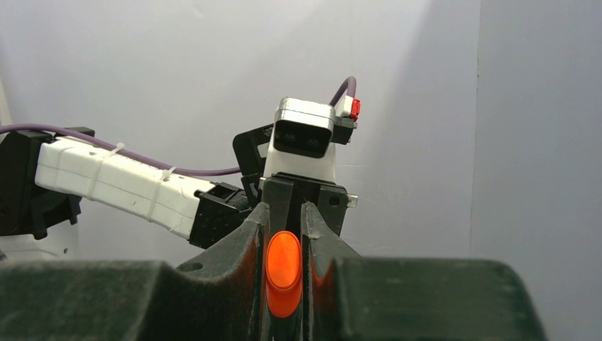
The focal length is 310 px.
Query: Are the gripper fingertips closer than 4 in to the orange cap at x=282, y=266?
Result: Yes
